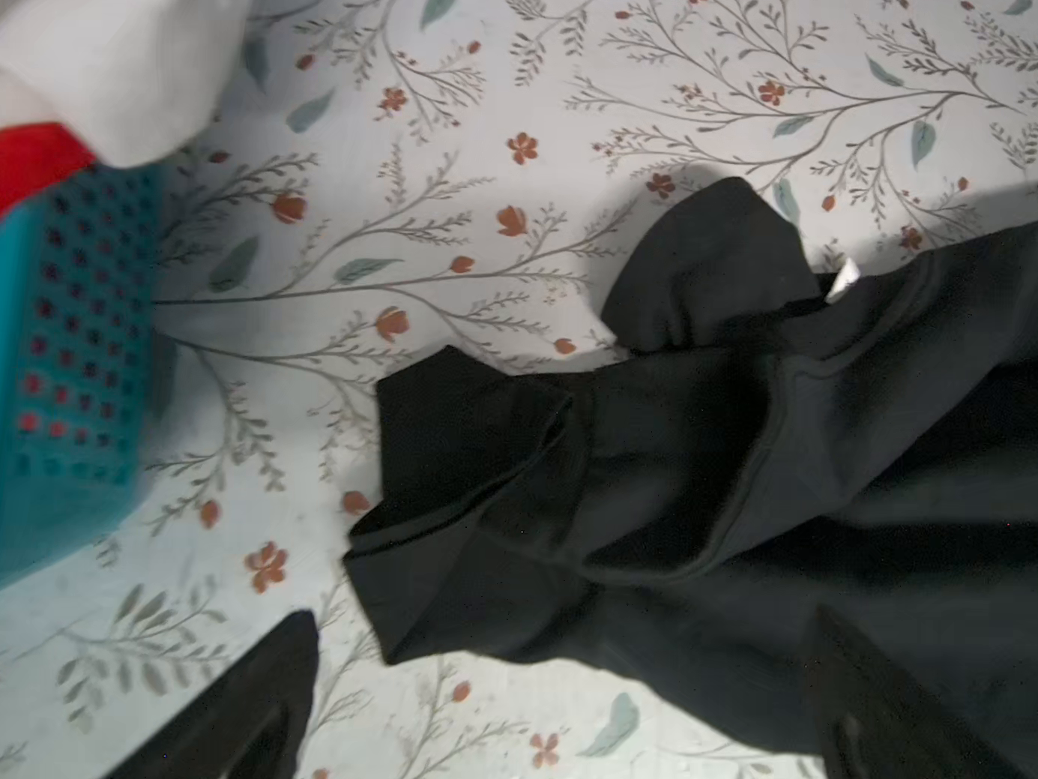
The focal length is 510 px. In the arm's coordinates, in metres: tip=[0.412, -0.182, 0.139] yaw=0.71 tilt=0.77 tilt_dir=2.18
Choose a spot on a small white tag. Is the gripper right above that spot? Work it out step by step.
Small white tag: pixel (845, 281)
Going straight down, the gripper lands at: (524, 579)
Error right in the image ≈ 0.154 m
Error up in the image ≈ 0.124 m
Image right, in the arm's axes = (cos(yaw), sin(yaw)) = (cos(0.71), sin(0.71)) = (0.758, 0.652)
Image up, in the arm's axes = (-sin(yaw), cos(yaw)) = (-0.652, 0.758)
Move = error right × image right + error up × image up = 0.154 × (0.758, 0.652) + 0.124 × (-0.652, 0.758) = (0.036, 0.194) m
New position = tip + move = (0.412, -0.182) + (0.036, 0.194) = (0.448, 0.012) m
Length of the move = √(0.036² + 0.194²) = 0.197 m
Lined up (within 0.02 m)? 0.197 ≥ 0.02, so no
